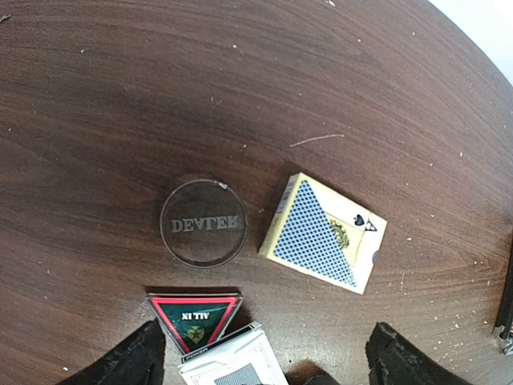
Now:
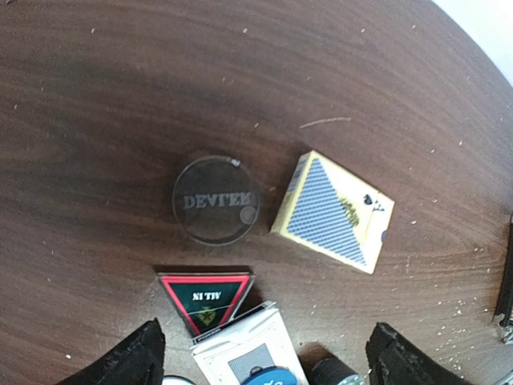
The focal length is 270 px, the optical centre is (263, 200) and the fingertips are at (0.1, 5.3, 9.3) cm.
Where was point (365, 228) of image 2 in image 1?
[356, 249]
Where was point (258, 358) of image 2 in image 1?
[244, 376]
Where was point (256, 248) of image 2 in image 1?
[245, 269]
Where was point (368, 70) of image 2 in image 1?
[364, 83]
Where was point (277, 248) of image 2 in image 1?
[266, 269]
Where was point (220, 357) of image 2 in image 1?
[207, 375]
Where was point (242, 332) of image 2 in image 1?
[228, 353]
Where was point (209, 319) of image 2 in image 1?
[198, 338]
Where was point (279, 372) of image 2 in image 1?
out of view
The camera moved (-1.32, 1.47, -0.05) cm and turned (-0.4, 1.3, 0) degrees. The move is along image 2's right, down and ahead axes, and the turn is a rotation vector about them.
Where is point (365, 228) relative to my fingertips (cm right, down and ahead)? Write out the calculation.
Same point in image 1: (356, 249)
Lens distortion: small
Without the rotation = (356, 249) rotated by (0.4, -1.3, 0) degrees = (349, 247)
Disparity in y = 247 - 228 = 19 px
Pixels from centre = 247 - 200 = 47 px
Depth = (focal length * move down - pixels from centre * move ahead) / disparity = (270 * 1.47 - 47 * (-0.05)) / 19 = (396.9 - (-2.35)) / 19 = 399.25 / 19 = 21.0 cm
Right of the camera ~ 8.4 cm
Down from the camera ~ 2.3 cm
Offset = (right, down, depth) - fingertips = (8.4, 2.3, 21.0) - (0.1, 5.3, 9.3) = (8.3, -3.0, 11.7) cm
Between the fingers? no
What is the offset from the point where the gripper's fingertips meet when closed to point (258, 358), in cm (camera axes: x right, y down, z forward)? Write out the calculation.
Same point in image 1: (244, 376)
Lens distortion: too large to triangulate
Estimated depth ~ 15.7 cm
Right of the camera ~ -0.3 cm
Down from the camera ~ 10.4 cm
Offset = (right, down, depth) - fingertips = (-0.3, 10.4, 15.7) - (0.1, 5.3, 9.3) = (-0.4, 5.1, 6.4) cm
Between the fingers? no
